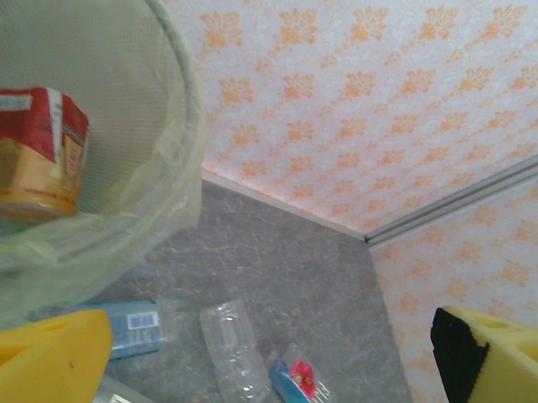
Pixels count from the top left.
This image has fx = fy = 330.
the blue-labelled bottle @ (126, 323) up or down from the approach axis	Down.
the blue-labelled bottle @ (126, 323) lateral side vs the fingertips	Left.
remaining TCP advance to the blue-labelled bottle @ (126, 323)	17.5 centimeters.
